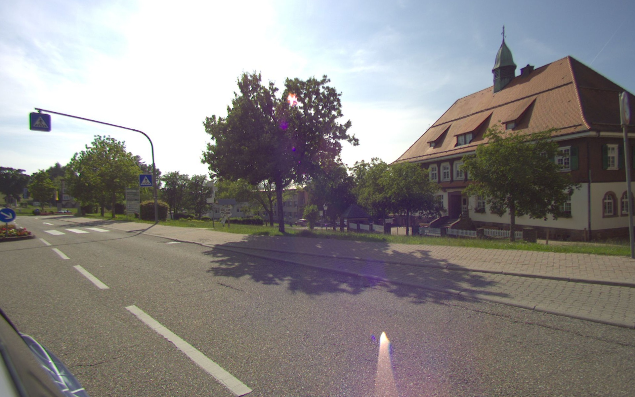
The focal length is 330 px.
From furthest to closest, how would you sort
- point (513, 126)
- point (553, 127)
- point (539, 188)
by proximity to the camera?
point (513, 126)
point (553, 127)
point (539, 188)

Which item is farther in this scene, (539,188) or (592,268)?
(539,188)

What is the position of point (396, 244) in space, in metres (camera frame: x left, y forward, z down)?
(-2.42, 9.58, 1.33)

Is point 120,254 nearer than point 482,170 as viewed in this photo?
Yes

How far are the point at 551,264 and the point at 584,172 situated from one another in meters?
24.3

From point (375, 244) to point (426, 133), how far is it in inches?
1663

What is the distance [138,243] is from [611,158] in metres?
32.7

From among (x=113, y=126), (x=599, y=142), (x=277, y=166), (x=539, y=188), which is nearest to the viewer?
(x=277, y=166)

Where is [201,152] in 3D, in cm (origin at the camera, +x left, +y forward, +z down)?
(455, 1357, -181)

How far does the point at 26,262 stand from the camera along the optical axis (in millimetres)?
8645

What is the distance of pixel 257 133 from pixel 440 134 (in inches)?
1423

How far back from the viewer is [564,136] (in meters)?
25.4

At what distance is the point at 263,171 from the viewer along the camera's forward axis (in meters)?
12.4

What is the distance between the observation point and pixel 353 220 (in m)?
48.0

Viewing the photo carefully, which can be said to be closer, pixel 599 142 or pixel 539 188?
pixel 539 188

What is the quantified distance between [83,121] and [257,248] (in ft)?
48.4

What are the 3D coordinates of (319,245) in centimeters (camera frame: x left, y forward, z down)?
(-22, 1017, 144)

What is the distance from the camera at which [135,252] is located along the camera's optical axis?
10.4 m

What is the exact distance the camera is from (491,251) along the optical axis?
786 centimetres

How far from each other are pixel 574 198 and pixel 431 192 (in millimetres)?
10921

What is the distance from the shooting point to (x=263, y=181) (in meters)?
14.2

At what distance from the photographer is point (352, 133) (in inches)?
455

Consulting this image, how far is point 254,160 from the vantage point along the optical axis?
13.3 metres
